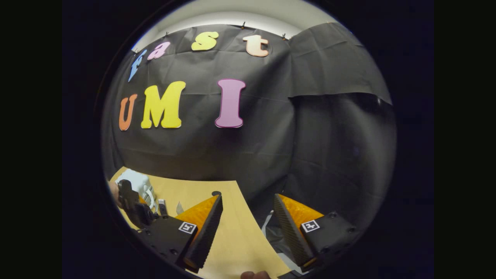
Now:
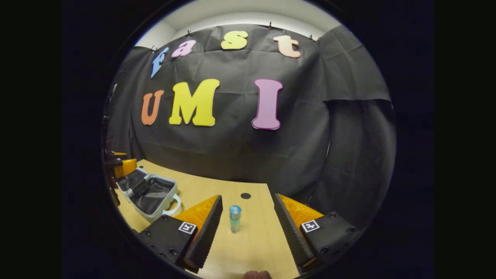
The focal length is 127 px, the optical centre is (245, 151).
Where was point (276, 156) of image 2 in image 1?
[242, 153]
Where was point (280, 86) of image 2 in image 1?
[243, 85]
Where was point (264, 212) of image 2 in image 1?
[236, 208]
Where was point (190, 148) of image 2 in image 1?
[159, 150]
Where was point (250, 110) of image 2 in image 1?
[213, 110]
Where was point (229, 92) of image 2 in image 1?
[195, 93]
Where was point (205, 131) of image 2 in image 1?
[172, 133]
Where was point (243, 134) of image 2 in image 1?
[208, 134]
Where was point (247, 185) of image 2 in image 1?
[216, 183]
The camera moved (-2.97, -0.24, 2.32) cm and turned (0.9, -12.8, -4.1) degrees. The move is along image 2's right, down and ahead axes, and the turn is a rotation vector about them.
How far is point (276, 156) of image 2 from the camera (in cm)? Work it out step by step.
Same point in image 1: (242, 153)
Lens distortion: small
Corrected for the turn = (242, 153) rotated by (-0.9, 12.8, 4.1) degrees = (270, 156)
Parallax in x = 270 − 276 = -6 px, too small to triangulate
Estimated depth ≈ 77.3 cm
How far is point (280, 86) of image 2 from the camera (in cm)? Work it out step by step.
Same point in image 1: (243, 85)
Lens distortion: too large to triangulate
Estimated depth ≈ 64.7 cm
